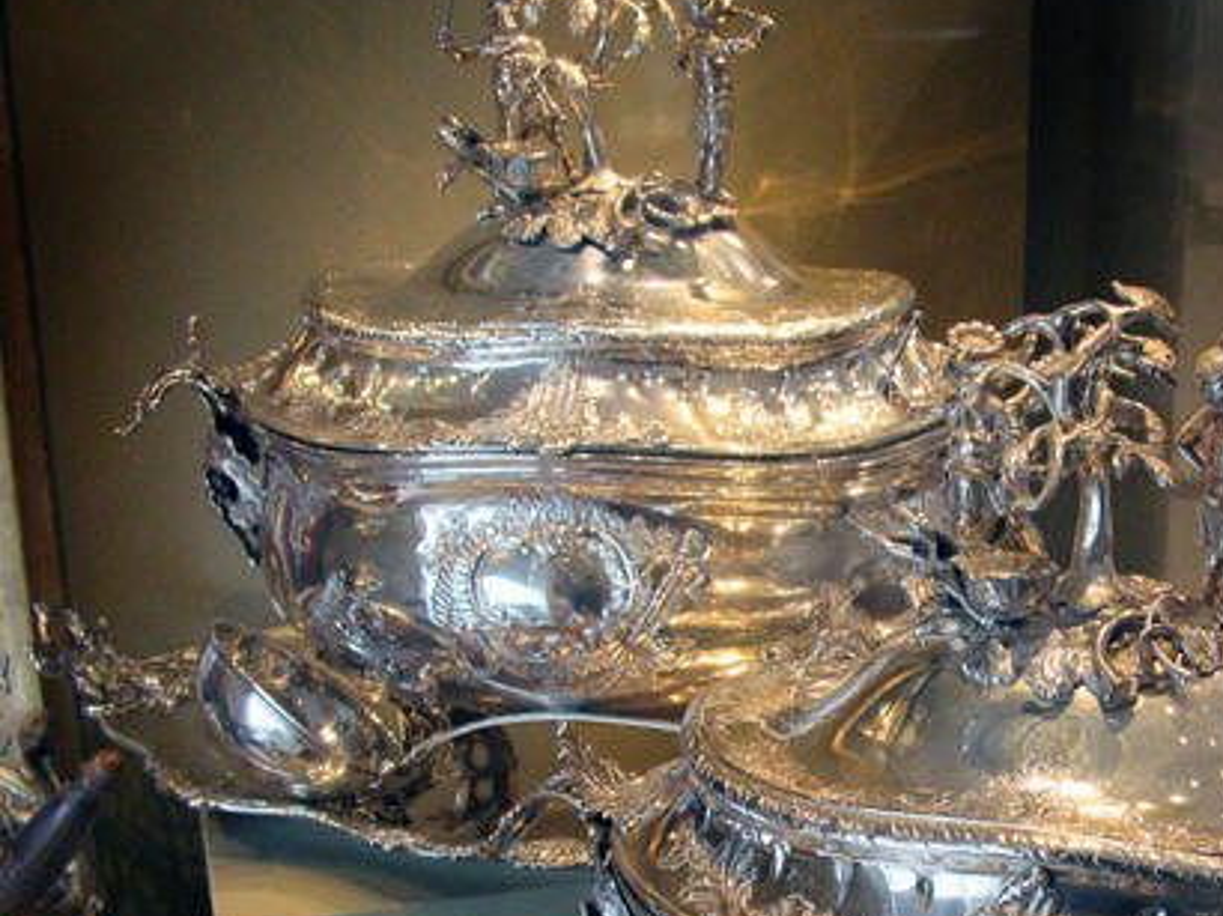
The depth at the oval silver tray located at column 413, row 816 is 125.4cm.
The range from the camera to the domed lid located at column 1093, row 669 is 93.5cm.
